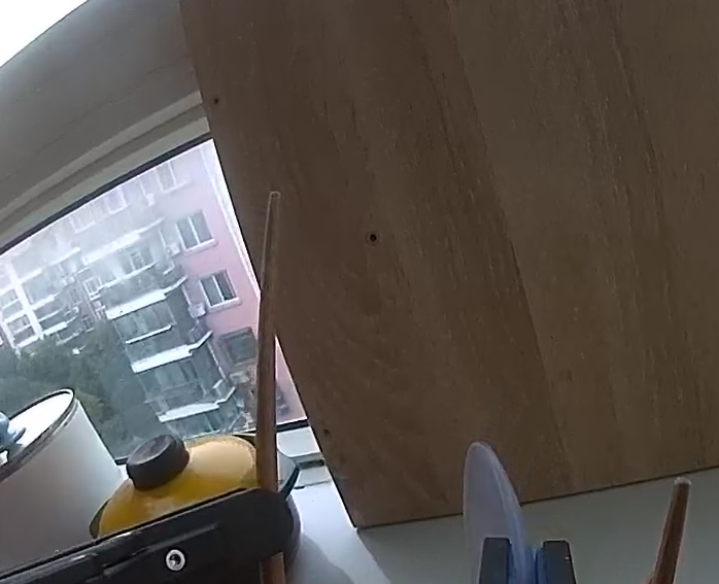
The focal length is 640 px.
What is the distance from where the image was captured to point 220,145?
42.3 cm

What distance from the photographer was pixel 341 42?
1.243 feet

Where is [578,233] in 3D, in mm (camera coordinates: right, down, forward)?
(129, -37, 363)

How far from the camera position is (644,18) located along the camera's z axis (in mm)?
319

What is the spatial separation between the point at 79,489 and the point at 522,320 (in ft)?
1.359

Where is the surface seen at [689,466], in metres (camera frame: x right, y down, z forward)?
(0.222, 0.116, 0.375)

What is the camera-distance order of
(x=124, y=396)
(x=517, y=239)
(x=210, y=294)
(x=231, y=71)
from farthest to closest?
(x=124, y=396) → (x=210, y=294) → (x=231, y=71) → (x=517, y=239)

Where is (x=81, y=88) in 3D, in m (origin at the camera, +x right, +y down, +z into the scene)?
(-0.238, -0.173, 0.477)

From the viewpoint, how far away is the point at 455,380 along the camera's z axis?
1.350 ft

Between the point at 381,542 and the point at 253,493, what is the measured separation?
31.0 centimetres

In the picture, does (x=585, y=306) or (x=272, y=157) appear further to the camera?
(x=272, y=157)

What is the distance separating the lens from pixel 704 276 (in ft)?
1.128

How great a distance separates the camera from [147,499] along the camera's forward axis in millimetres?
424

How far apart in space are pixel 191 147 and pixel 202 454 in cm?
25.8

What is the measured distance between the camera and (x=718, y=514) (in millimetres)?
330

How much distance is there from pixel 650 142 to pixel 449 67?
5.00 inches

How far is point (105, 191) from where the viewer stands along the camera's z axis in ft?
1.875

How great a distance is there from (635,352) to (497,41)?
0.695 ft

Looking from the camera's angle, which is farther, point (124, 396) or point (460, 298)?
point (124, 396)

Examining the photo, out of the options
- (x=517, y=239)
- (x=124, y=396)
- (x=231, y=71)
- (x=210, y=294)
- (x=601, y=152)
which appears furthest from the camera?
(x=124, y=396)

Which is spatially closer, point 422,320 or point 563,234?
point 563,234

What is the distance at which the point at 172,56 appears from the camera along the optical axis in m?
0.443

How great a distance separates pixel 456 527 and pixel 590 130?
284 mm
